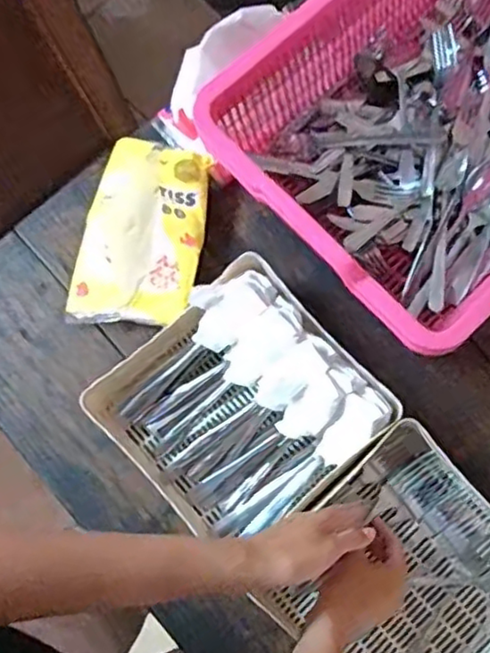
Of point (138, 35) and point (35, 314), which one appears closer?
point (35, 314)

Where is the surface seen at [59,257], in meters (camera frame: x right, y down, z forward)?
(-0.189, -0.068, 0.694)

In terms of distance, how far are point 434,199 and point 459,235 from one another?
0.04 m

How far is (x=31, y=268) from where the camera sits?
692mm

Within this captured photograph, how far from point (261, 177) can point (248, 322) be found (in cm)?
12.8

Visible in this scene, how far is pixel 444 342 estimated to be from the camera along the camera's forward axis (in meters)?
0.51

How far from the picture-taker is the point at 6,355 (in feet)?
2.18

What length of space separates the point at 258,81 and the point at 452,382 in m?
0.34

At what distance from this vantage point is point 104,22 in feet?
5.44

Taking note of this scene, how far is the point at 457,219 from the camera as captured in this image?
1.981ft

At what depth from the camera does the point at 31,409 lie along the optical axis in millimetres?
651

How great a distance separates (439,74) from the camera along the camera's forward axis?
25.31 inches

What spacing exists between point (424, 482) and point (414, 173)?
0.30 metres

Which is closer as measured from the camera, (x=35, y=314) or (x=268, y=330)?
(x=268, y=330)

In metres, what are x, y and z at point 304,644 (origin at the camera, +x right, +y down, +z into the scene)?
(0.044, 0.238, 0.451)

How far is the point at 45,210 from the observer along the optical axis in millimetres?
706

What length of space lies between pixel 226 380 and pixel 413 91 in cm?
34.1

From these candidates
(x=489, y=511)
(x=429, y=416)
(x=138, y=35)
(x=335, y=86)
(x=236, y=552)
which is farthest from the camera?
(x=138, y=35)

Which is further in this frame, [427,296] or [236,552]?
[427,296]

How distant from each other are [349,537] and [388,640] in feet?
0.56

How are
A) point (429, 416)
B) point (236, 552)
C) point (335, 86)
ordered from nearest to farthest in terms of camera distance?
1. point (236, 552)
2. point (429, 416)
3. point (335, 86)

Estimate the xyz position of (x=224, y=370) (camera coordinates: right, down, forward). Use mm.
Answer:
(-18, 43, 604)

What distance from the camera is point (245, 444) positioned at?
0.59 m
